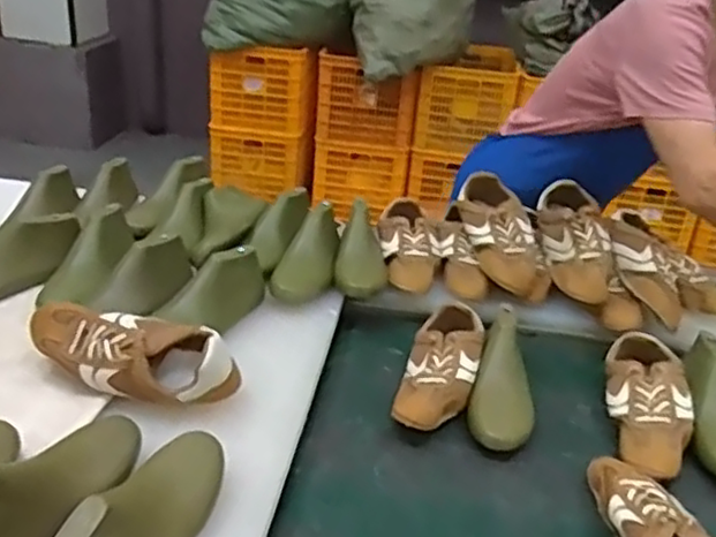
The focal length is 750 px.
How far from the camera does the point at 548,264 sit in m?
1.293

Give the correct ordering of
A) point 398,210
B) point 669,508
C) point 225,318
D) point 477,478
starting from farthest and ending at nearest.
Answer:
point 398,210
point 225,318
point 477,478
point 669,508

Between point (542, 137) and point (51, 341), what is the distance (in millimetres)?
919

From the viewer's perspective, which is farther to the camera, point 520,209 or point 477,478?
point 520,209

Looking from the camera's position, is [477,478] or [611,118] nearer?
[477,478]

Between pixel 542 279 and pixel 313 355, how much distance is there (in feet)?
1.427

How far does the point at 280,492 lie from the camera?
2.769 ft

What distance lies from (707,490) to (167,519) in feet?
2.164

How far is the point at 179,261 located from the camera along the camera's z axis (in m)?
1.211

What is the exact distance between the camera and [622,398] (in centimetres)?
104.1

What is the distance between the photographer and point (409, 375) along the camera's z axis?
107.6 centimetres

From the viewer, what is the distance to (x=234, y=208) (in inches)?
53.48

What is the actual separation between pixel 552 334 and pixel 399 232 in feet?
1.042

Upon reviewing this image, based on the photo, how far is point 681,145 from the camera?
1.095 metres

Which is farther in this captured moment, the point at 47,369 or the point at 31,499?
the point at 47,369

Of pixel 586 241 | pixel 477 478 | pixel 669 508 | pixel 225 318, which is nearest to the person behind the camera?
pixel 669 508

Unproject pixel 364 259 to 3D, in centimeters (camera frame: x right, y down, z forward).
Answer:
(1.2, -1.5, 128.7)

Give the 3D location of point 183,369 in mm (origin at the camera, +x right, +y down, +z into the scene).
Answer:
(-220, 128, 957)

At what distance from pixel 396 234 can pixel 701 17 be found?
0.585 m

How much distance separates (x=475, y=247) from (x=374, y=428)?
0.411m

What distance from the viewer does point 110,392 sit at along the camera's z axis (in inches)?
37.11

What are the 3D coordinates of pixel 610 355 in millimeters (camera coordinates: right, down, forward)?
(381, 131, 1132)

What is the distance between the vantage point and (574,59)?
132.2 centimetres
